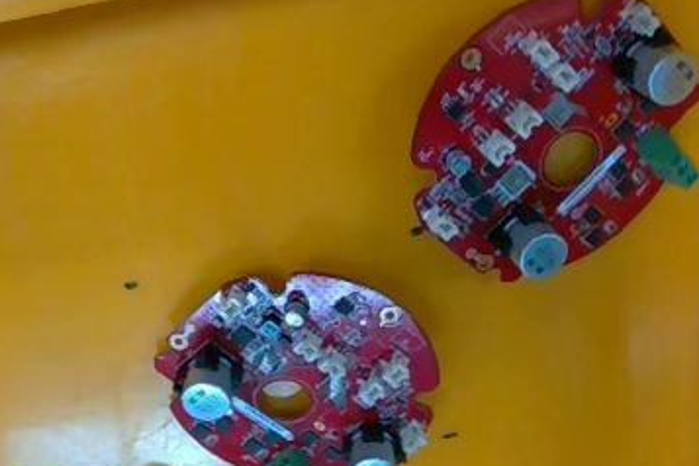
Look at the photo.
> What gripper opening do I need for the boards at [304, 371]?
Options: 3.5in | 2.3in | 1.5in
3.5in
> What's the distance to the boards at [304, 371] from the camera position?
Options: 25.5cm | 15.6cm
25.5cm
